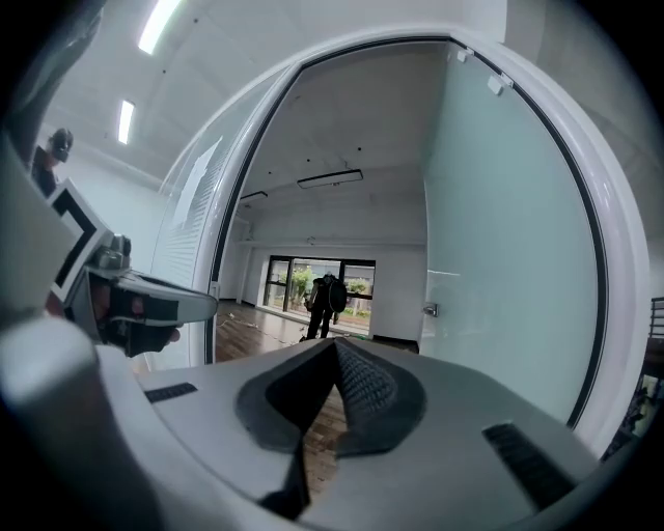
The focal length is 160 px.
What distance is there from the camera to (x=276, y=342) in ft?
8.023

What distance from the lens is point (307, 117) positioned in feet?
6.201

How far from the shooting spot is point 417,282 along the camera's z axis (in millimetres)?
3111

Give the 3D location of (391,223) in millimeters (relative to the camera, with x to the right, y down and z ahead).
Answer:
(1342, -887, 3366)

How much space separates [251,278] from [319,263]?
102.10 inches

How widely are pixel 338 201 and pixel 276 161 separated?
1.827m

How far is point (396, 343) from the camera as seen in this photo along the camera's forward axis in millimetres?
3052

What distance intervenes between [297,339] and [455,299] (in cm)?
279.2

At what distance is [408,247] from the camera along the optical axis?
327.5 cm

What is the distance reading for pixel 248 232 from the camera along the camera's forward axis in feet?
17.023

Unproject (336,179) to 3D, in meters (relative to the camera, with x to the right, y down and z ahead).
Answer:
(0.074, -1.415, 2.493)

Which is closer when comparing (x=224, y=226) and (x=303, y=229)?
(x=224, y=226)

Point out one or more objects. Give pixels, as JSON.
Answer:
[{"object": "door", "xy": [499, 269]}]

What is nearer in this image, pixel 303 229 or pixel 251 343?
pixel 251 343

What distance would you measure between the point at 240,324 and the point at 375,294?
10.011 ft

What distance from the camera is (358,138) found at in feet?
7.076

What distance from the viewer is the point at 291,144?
245.1cm

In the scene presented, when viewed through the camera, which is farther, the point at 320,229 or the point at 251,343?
the point at 320,229
